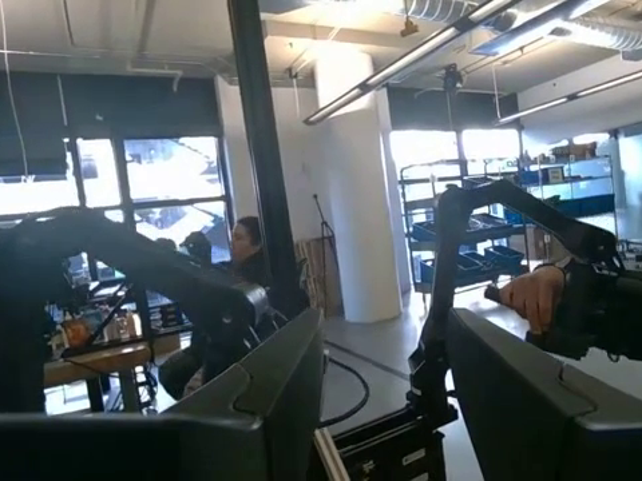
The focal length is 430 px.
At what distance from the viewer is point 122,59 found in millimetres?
4340

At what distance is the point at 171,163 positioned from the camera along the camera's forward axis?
15.441 feet

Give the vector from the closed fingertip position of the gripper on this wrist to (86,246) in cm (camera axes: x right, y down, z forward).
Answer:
(-25.8, -1.4, 35.3)

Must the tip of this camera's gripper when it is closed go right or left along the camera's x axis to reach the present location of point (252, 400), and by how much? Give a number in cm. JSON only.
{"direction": "left", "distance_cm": 2.8}

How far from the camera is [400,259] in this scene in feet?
16.06

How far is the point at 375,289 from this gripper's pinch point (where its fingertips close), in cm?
463.8

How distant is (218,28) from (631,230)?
5066 millimetres

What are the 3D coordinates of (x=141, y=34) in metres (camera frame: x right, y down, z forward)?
(-1.592, -1.839, 3.973)

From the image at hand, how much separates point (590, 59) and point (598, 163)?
124.9 cm

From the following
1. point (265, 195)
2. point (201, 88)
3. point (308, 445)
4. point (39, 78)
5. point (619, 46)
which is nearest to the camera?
point (308, 445)

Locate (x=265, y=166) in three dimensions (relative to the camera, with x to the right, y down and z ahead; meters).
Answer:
(-0.077, -0.104, 0.620)

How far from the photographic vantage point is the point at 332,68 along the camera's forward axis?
14.752ft

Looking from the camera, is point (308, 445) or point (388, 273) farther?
point (388, 273)

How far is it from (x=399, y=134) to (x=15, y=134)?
3.90m

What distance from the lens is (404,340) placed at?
13.053 feet

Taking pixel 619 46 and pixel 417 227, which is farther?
pixel 417 227

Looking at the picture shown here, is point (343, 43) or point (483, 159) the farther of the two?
point (483, 159)

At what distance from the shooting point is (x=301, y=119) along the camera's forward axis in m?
5.10

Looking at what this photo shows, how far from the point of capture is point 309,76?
16.727ft

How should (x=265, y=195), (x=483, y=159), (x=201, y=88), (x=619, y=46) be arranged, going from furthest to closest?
(x=483, y=159) → (x=201, y=88) → (x=619, y=46) → (x=265, y=195)

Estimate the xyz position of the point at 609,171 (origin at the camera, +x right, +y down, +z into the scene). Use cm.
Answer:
(354.3, -84.8, 504.6)

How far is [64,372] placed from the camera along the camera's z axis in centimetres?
150.7

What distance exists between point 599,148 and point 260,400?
620.6cm

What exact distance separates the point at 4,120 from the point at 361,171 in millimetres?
3339

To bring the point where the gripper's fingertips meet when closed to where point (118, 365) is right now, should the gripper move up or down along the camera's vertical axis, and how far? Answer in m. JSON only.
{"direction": "down", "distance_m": 0.427}

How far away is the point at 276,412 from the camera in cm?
6.1

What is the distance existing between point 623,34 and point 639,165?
184.9 cm
